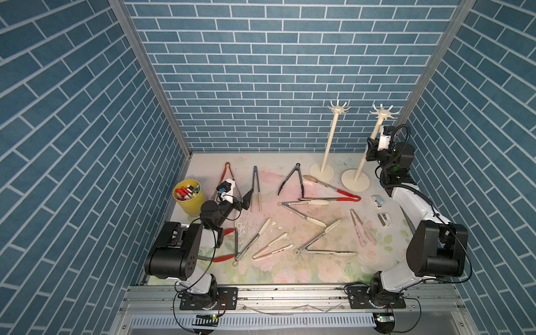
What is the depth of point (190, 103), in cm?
101.7
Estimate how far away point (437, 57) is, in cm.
83.3
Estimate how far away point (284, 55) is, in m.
0.85
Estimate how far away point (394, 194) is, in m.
0.63
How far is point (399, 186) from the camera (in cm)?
61.5
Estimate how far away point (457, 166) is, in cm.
75.6
